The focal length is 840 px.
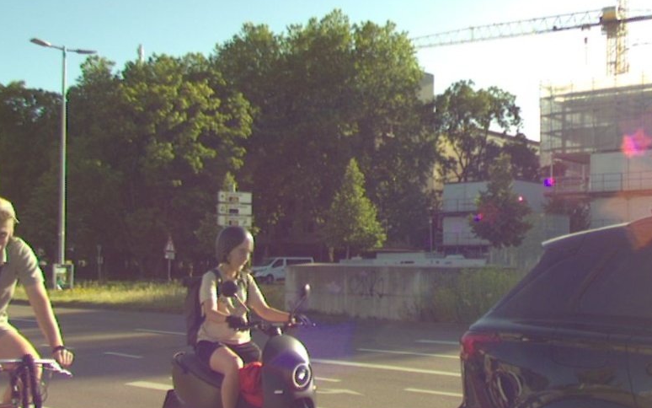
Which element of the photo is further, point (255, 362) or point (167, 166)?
point (167, 166)

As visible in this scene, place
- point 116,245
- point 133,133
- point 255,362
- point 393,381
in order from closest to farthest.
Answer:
point 255,362 → point 393,381 → point 133,133 → point 116,245

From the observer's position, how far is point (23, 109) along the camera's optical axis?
259 feet

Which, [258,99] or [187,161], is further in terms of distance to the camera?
[258,99]

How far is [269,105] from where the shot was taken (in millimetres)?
80186

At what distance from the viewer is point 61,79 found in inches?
1179

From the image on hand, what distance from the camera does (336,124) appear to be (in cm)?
7426

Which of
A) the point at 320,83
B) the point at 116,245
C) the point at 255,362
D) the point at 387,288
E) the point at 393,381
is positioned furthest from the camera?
the point at 320,83

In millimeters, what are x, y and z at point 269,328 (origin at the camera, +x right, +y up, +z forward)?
(-371, -802, 5576)

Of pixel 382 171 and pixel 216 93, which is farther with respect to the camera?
pixel 382 171

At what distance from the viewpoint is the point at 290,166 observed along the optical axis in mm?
80304

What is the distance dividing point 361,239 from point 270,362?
114ft

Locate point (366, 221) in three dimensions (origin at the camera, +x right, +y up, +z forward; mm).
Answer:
(1928, -841, 40586)

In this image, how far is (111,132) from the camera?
67.2m

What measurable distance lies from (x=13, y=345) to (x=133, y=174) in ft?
207

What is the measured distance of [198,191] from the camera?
65.3 m

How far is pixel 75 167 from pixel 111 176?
3.21 metres

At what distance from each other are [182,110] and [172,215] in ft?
25.5

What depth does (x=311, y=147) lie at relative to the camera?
243 ft

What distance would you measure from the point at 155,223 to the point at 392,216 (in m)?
24.4

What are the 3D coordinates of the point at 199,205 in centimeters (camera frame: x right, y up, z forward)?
(-950, -12, 6409)

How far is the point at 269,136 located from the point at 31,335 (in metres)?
67.3

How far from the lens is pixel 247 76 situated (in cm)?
8124
